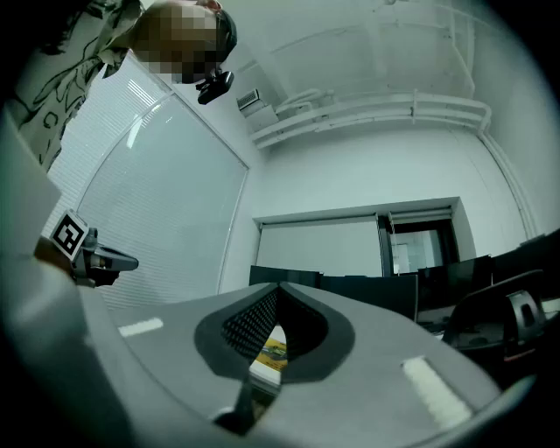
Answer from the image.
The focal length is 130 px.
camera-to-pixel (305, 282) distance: 0.83 meters
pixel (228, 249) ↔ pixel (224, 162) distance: 0.90 meters
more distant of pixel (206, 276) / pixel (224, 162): Pixel (224, 162)
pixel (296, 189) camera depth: 1.44 meters
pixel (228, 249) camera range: 1.22 meters
